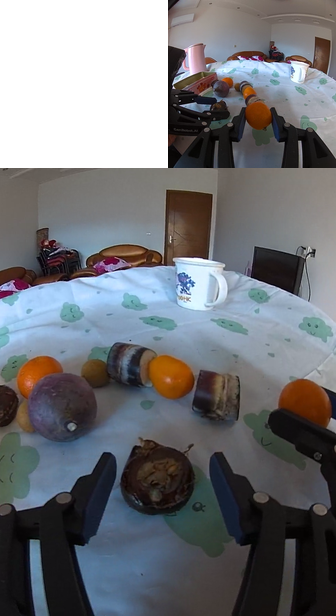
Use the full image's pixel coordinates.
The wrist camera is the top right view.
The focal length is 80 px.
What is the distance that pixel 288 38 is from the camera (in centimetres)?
346.6

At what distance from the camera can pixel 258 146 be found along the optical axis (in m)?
0.096

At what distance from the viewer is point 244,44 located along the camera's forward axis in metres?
3.116

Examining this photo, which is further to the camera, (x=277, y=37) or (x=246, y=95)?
(x=277, y=37)

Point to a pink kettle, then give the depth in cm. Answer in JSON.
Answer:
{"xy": [196, 58], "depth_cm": 41.4}

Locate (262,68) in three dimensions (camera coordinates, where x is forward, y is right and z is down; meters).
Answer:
(0.469, 0.061, -0.092)

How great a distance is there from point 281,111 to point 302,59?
3.806 m

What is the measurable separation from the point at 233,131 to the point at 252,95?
0.116 meters

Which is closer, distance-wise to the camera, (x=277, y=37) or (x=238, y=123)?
(x=238, y=123)

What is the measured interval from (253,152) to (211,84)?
0.273 metres

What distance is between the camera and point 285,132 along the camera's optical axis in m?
0.061

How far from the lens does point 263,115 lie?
0.295 feet

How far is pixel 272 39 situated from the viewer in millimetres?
4147

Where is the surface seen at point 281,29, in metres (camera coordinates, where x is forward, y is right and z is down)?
(3.544, 1.581, -3.201)

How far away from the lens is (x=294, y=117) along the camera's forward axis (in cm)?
14.7

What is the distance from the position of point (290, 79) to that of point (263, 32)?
428.2 cm

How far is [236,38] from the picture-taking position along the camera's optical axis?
274.9 cm

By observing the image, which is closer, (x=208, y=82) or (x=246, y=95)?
(x=246, y=95)
